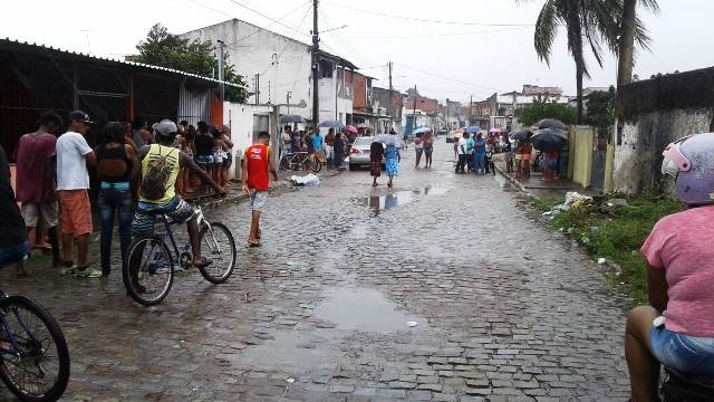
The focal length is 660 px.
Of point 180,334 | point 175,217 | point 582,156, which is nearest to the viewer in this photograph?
point 180,334

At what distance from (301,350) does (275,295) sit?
5.93ft

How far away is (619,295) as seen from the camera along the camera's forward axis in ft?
24.6

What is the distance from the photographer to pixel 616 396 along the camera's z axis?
455 centimetres

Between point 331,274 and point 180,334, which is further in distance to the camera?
point 331,274

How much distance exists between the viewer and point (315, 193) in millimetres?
18938

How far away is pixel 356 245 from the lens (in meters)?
10.5

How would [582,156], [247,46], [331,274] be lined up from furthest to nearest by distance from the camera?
[247,46] → [582,156] → [331,274]

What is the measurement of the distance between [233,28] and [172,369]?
4038 centimetres

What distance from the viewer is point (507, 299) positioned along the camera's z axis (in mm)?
7195

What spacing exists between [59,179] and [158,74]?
8.69m

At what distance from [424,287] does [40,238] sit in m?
4.95

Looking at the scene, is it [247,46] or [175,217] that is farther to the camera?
[247,46]

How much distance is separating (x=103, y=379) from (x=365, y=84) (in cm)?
6273

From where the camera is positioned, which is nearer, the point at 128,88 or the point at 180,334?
the point at 180,334

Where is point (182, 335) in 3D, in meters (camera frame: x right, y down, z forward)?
(-1.52, 1.17, 5.76)

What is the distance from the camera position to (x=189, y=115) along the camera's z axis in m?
18.4

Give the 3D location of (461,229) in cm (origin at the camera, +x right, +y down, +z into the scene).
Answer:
(195, 53, 1234)

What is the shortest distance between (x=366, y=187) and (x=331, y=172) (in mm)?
7131

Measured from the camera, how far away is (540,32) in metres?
24.0

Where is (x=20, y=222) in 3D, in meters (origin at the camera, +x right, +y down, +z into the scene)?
(-2.19, 0.14, 4.30)

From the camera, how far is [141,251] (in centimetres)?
655

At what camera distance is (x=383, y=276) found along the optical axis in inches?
326
